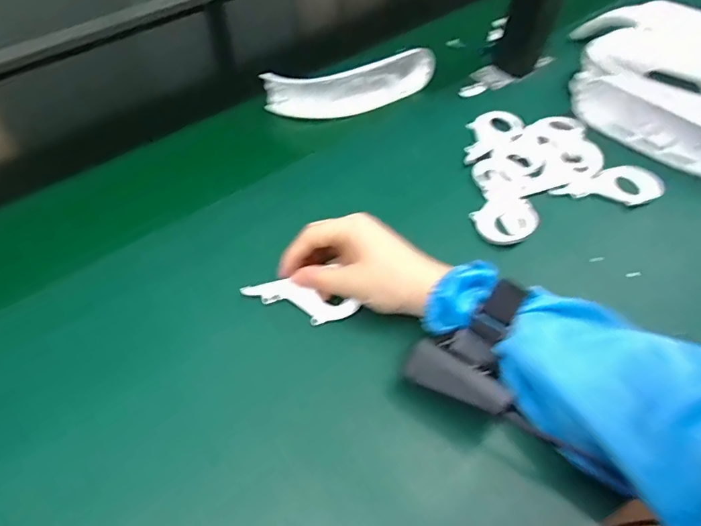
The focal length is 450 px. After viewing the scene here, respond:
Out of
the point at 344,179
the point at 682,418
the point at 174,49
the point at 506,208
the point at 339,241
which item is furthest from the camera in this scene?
the point at 174,49

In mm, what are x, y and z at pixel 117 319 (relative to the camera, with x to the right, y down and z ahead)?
(-272, 65, 502)

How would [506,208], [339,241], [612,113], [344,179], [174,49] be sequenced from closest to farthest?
[339,241] < [506,208] < [612,113] < [344,179] < [174,49]

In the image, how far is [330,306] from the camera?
14.61 inches

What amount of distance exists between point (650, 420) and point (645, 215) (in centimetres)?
25.1

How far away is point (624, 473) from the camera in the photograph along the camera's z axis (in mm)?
279

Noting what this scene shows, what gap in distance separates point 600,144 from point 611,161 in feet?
0.08

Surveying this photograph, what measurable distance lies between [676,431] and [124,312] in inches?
19.88

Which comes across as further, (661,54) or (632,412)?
(661,54)

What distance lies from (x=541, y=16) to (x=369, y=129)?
22.3 centimetres

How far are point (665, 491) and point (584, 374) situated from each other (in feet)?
0.23

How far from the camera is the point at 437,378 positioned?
0.31 m

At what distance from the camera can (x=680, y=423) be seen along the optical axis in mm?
271

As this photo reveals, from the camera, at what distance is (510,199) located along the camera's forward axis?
45.0 centimetres

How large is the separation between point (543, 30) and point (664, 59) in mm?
130

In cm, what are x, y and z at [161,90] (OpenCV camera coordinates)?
(-63.3, -57.3, 145.0)

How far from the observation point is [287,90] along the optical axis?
528mm

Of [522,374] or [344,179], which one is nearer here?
[522,374]

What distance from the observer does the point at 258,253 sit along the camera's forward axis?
2.006 ft

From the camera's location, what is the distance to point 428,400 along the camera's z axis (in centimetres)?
34.3

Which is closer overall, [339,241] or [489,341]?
[489,341]

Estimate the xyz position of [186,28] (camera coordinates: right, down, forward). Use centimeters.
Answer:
(-51.0, -72.7, 135.8)

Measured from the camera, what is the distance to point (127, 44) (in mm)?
1337
